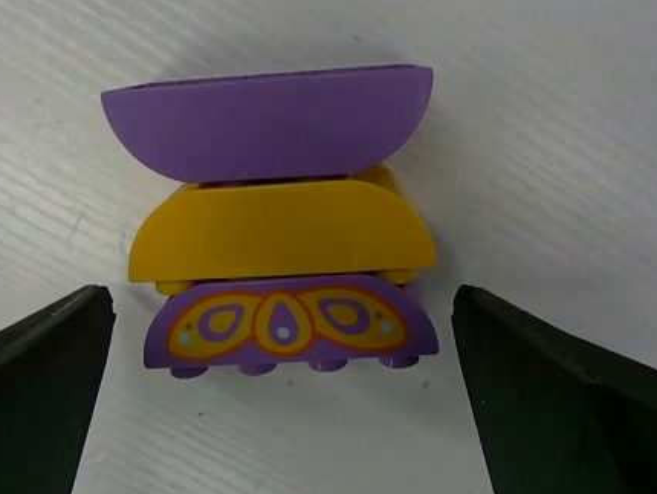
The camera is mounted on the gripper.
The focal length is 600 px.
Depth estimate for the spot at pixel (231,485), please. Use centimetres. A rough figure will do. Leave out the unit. 18
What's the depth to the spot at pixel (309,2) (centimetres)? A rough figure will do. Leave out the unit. 14
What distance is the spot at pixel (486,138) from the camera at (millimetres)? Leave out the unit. 148
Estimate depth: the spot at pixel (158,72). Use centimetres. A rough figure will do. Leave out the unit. 14
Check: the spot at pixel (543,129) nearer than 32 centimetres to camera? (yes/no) yes
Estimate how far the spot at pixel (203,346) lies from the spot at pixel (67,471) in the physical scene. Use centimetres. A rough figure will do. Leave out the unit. 4
